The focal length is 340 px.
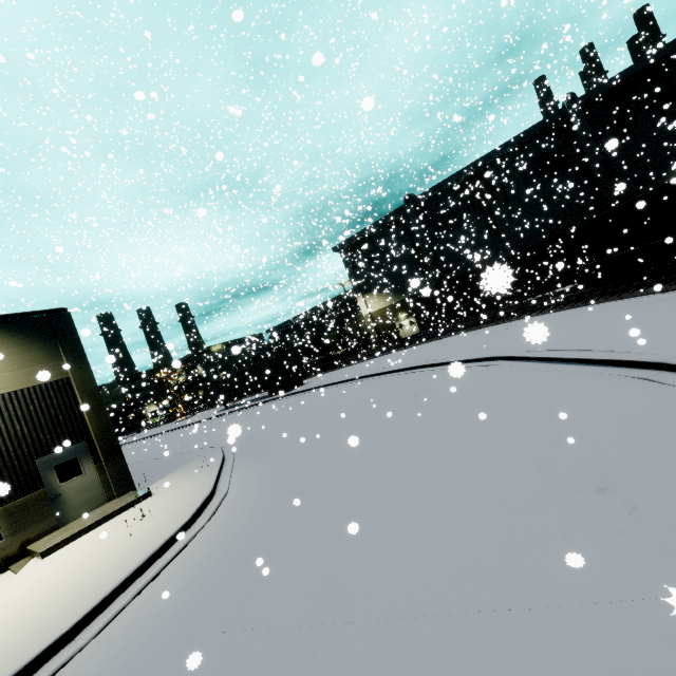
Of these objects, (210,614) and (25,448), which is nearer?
(210,614)

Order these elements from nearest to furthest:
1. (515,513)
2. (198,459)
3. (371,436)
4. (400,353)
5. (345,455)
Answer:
(515,513) < (345,455) < (371,436) < (198,459) < (400,353)

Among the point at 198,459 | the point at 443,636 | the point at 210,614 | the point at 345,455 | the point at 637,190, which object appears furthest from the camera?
the point at 637,190

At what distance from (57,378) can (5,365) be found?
149cm

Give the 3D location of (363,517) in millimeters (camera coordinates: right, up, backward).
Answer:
(461, -3186, -6016)

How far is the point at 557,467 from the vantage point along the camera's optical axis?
5.33 m

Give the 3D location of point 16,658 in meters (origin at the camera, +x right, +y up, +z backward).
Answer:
(-4.99, -4.98, -5.25)

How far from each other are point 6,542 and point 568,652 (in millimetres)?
14997

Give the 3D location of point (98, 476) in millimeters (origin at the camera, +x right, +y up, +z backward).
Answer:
(-9047, -5252, -12781)

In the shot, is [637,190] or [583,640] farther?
[637,190]

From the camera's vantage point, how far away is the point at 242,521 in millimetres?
7777

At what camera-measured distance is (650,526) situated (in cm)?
365

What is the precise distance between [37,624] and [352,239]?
45.1 metres

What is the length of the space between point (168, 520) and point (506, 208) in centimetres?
4016

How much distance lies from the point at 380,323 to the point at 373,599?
44.4 m

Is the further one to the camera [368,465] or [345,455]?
[345,455]

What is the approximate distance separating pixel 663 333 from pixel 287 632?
10.9 m

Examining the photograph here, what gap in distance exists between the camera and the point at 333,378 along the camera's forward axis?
93.4ft

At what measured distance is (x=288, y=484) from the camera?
8.97 metres

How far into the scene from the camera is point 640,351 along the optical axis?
814cm

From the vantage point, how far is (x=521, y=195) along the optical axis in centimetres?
3538

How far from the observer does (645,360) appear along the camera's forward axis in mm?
7430

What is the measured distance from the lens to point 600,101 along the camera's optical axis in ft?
99.1
